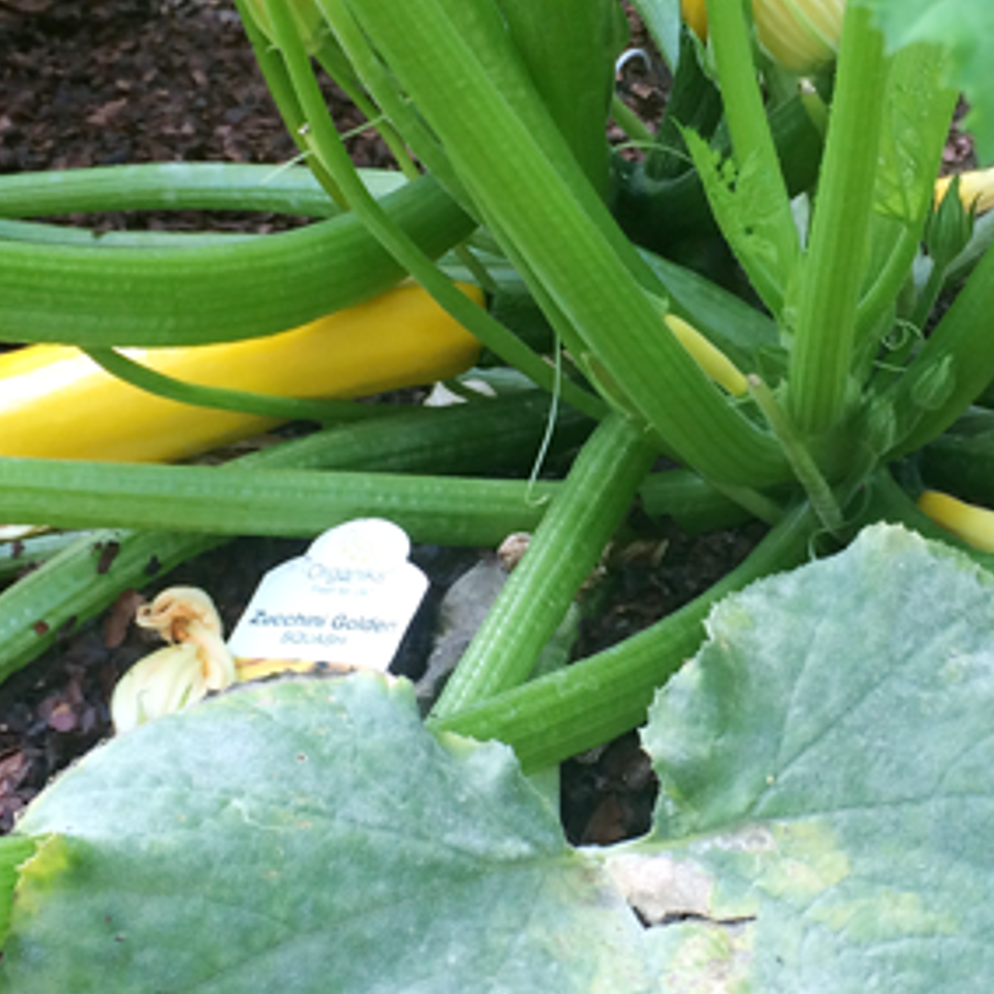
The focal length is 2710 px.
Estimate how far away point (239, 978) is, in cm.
56.9
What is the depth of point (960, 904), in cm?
57.2
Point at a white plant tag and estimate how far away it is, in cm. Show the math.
Pixel: (334, 603)
Opposite edges: (236, 659), (407, 561)
Size in the image = sqrt((407 - 236)**2 + (659 - 561)**2) = 197 px
Real size ~ 5.8 cm
Distance from the camera = focal length * real size / size in the image = 2710 * 5.8 / 197 = 79.8 cm
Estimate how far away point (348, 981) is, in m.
0.570
